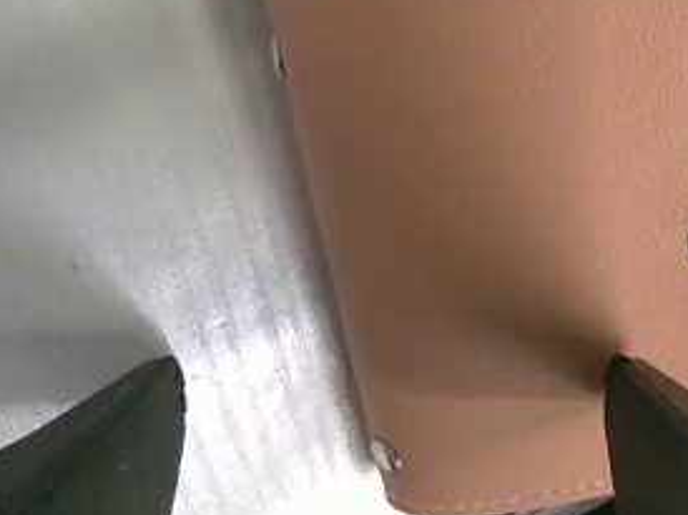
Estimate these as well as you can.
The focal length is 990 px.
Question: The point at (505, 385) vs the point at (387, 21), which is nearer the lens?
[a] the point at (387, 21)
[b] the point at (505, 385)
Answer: a

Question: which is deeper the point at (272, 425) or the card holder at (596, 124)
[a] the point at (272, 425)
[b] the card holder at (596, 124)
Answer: a

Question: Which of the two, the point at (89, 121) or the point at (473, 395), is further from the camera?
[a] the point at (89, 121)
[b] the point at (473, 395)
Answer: b

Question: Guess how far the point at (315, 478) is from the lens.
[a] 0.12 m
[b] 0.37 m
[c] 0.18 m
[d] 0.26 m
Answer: c

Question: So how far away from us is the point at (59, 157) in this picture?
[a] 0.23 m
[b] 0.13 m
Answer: b

